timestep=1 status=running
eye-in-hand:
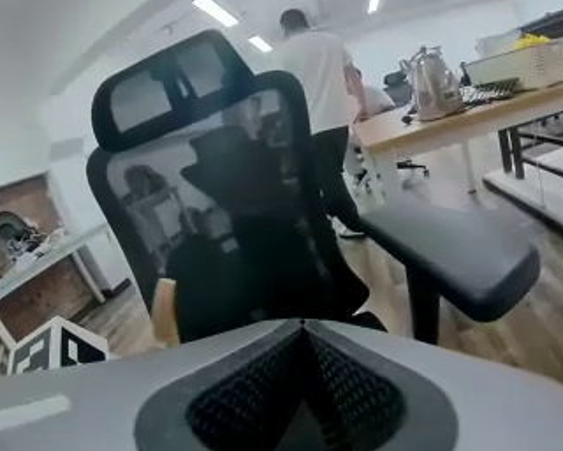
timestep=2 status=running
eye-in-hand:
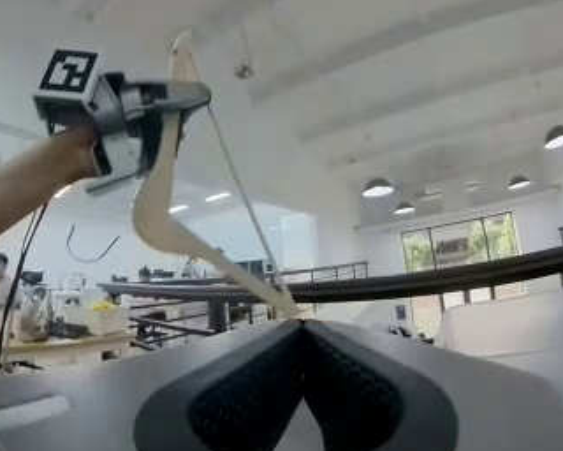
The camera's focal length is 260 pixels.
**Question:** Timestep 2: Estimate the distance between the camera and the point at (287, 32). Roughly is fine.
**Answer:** about 2669 mm

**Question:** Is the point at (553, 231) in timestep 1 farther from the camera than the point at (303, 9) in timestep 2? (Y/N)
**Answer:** N

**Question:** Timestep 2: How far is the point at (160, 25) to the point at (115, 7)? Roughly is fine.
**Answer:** about 533 mm

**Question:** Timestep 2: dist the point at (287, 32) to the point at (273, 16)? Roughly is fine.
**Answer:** about 295 mm

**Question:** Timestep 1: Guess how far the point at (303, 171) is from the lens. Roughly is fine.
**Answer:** about 514 mm

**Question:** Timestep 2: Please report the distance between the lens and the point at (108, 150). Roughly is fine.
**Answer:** about 246 mm

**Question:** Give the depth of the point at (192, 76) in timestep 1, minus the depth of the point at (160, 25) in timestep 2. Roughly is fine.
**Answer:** -1865 mm

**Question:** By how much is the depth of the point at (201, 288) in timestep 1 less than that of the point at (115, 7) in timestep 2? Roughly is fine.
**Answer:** 1402 mm

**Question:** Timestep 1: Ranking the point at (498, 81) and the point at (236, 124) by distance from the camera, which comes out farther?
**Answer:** the point at (498, 81)

